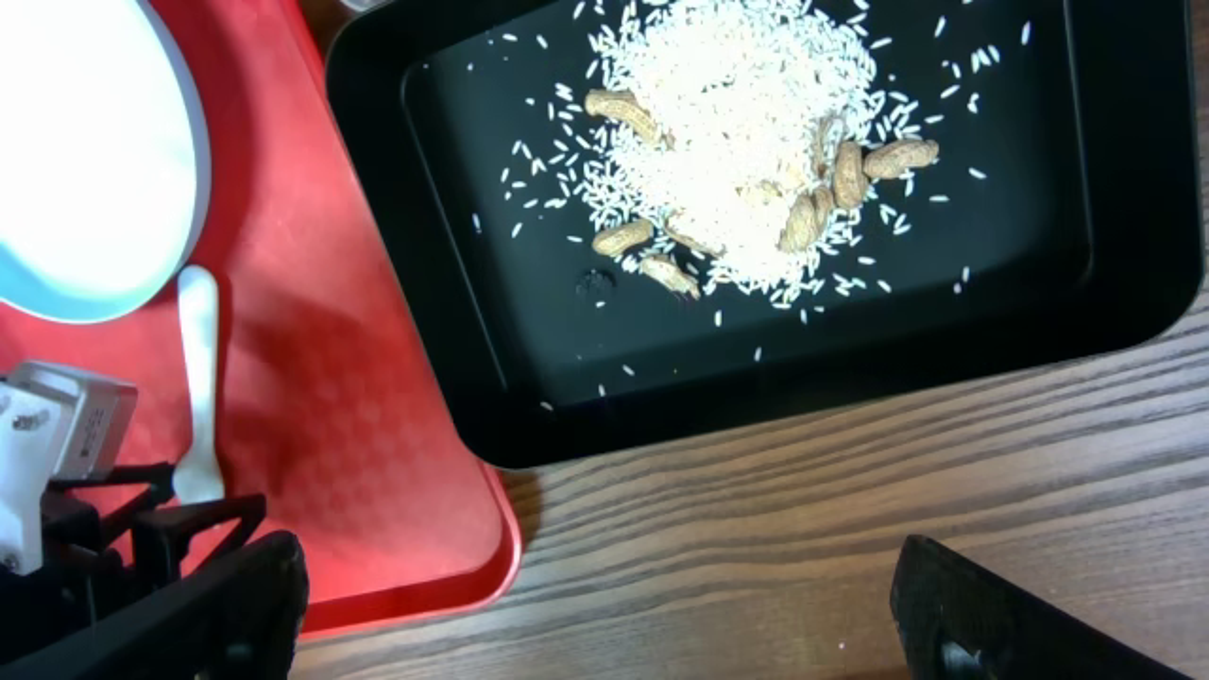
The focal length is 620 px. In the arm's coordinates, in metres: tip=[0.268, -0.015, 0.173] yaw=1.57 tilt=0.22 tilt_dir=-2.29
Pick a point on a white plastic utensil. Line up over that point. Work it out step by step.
White plastic utensil: pixel (199, 475)
Spot straight below the gripper: (669, 304)
Gap right in the image ≈ -0.256 m
Gap up in the image ≈ -0.110 m
Image right, in the arm's axes = (cos(yaw), sin(yaw)) = (cos(1.57), sin(1.57)) = (0.001, 1.000)
Image up, in the arm's axes = (-sin(yaw), cos(yaw)) = (-1.000, 0.001)
Move = gap right * image right + gap up * image up = -0.256 * (0.001, 1.000) + (-0.110) * (-1.000, 0.001) = (0.110, -0.256) m
Goal = tip + move = (0.268, -0.015) + (0.110, -0.256) = (0.378, -0.271) m
Length of the move = sqrt(0.110^2 + (-0.256)^2) = 0.279 m
Already lined up (within 0.02 m)? 0.279 >= 0.02, so no
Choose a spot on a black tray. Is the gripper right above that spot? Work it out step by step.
Black tray: pixel (1072, 233)
Spot straight below the gripper: (669, 304)
Gap right in the image ≈ 0.150 m
Gap up in the image ≈ 0.035 m
Image right, in the arm's axes = (cos(yaw), sin(yaw)) = (cos(1.57), sin(1.57)) = (0.001, 1.000)
Image up, in the arm's axes = (-sin(yaw), cos(yaw)) = (-1.000, 0.001)
Move = gap right * image right + gap up * image up = 0.150 * (0.001, 1.000) + 0.035 * (-1.000, 0.001) = (-0.035, 0.150) m
Goal = tip + move = (0.268, -0.015) + (-0.035, 0.150) = (0.233, 0.135) m
Length of the move = sqrt((-0.035)^2 + 0.150^2) = 0.154 m
Lined up (within 0.02 m)? 0.154 >= 0.02, so no
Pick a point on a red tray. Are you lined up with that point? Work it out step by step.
Red tray: pixel (337, 437)
Spot straight below the gripper: (669, 304)
Gap right in the image ≈ -0.170 m
Gap up in the image ≈ -0.081 m
Image right, in the arm's axes = (cos(yaw), sin(yaw)) = (cos(1.57), sin(1.57)) = (0.001, 1.000)
Image up, in the arm's axes = (-sin(yaw), cos(yaw)) = (-1.000, 0.001)
Move = gap right * image right + gap up * image up = -0.170 * (0.001, 1.000) + (-0.081) * (-1.000, 0.001) = (0.081, -0.170) m
Goal = tip + move = (0.268, -0.015) + (0.081, -0.170) = (0.349, -0.185) m
Length of the move = sqrt(0.081^2 + (-0.170)^2) = 0.188 m
Lined up (within 0.02 m)? 0.188 >= 0.02, so no
